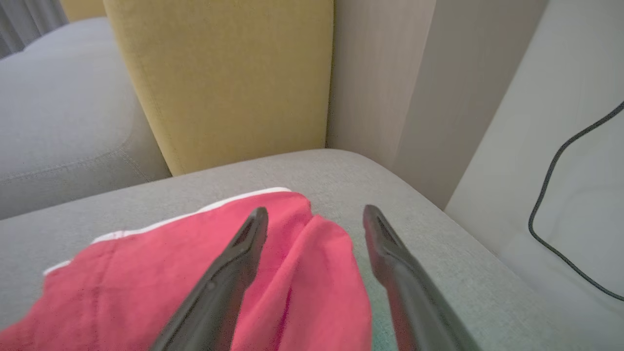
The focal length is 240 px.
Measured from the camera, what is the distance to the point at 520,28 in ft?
1.070

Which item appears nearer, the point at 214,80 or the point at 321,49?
the point at 214,80

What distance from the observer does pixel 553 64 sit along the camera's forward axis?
348 millimetres

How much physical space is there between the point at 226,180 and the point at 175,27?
0.636 ft

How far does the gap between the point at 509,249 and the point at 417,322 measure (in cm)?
53.3

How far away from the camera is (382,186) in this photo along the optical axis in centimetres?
27.6

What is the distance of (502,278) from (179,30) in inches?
16.49

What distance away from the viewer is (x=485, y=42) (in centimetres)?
31.0

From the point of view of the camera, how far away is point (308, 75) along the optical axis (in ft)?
1.262

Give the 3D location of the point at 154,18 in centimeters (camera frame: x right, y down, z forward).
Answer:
(-18.3, -20.4, 26.7)

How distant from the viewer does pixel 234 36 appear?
306mm

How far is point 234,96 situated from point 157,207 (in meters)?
0.202

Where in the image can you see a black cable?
(543, 190)

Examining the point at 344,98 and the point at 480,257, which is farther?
the point at 344,98

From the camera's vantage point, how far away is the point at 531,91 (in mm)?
379

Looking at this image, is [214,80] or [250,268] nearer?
[250,268]

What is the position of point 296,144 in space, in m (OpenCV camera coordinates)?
(-0.031, -0.097, 0.457)

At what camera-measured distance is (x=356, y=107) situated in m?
0.420
